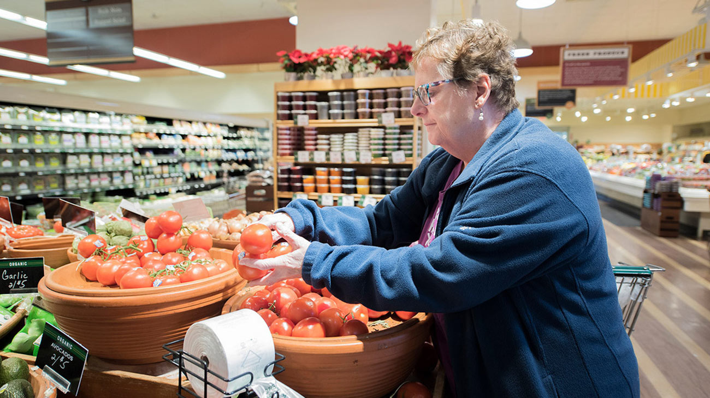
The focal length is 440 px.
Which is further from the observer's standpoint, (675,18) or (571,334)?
(675,18)

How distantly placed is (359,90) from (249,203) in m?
2.36

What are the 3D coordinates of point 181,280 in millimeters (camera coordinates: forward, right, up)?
(1466, -575, -272)

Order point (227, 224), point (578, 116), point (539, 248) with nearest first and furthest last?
point (539, 248), point (227, 224), point (578, 116)

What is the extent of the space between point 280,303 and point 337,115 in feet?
11.1

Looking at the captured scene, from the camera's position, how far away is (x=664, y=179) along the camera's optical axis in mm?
8398

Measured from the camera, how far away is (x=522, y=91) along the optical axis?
13.5 meters

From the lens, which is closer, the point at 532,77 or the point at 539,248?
the point at 539,248

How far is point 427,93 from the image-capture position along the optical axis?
1.34 m

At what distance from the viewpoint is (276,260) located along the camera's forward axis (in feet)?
4.01

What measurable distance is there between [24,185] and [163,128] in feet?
9.72

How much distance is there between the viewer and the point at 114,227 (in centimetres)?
213

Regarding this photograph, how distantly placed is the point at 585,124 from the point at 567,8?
1700 centimetres

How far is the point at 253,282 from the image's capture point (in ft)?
4.24

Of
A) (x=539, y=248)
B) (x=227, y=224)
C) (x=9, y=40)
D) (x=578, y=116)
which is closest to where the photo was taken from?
(x=539, y=248)

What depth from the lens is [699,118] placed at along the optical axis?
18.4 m

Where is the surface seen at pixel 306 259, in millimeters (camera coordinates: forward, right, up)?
(1170, -128, -161)

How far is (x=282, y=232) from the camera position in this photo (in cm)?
123

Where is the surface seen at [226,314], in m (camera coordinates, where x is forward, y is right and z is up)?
(0.92, -0.27, -0.24)

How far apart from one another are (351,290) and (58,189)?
7.45m

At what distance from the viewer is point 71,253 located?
200 centimetres

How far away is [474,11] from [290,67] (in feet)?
9.88

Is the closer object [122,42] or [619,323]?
[619,323]
